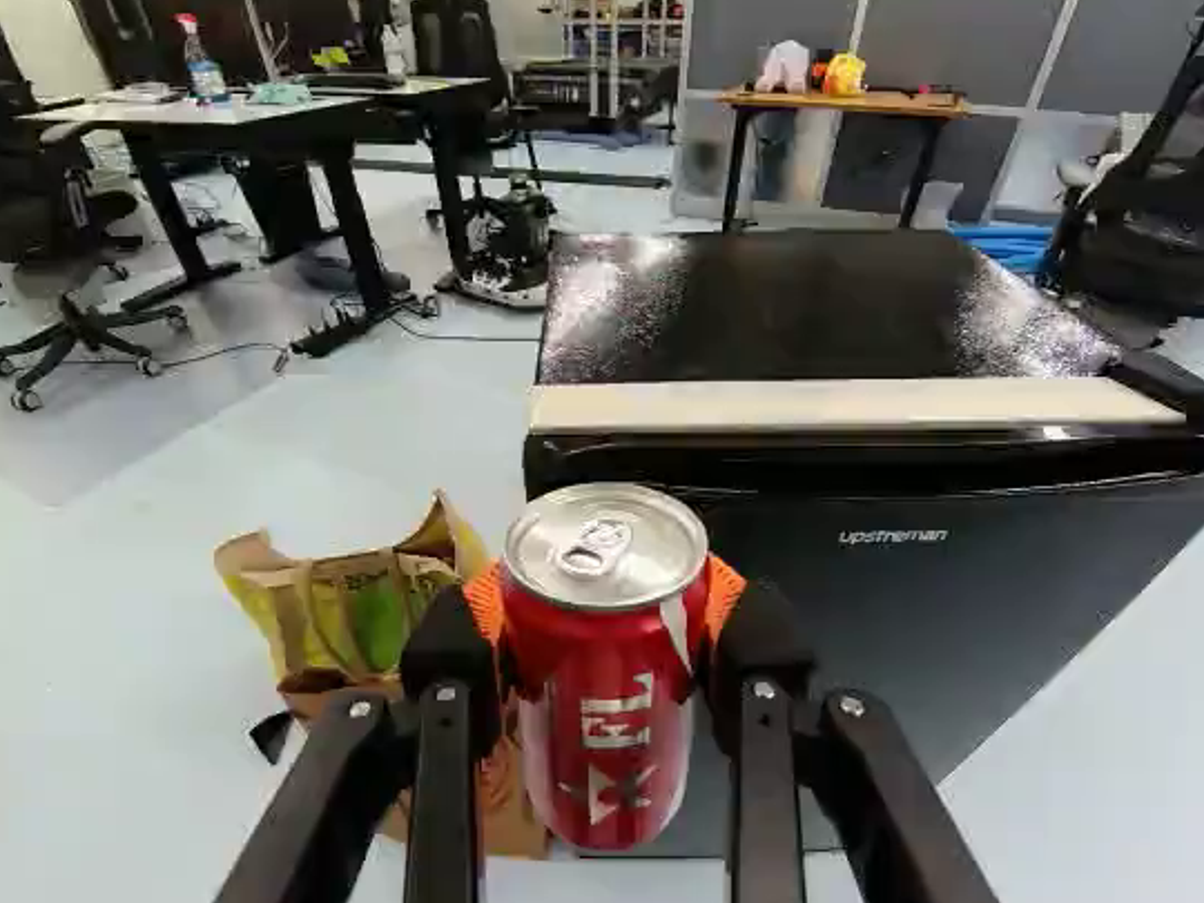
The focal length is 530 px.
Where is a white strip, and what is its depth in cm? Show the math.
Location: (993, 400)
Opposite edges: (531, 409), (1151, 400)
Apparent size = sqrt((1151 - 531)**2 + (409 - 400)**2) = 620 px
Actual size ~ 42.0 cm
Distance = focal length * actual size / apparent size = 530 * 42.0 / 620 = 35.9 cm
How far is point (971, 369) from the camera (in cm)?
38.7
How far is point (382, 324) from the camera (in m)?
2.25
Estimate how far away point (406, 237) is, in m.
3.13
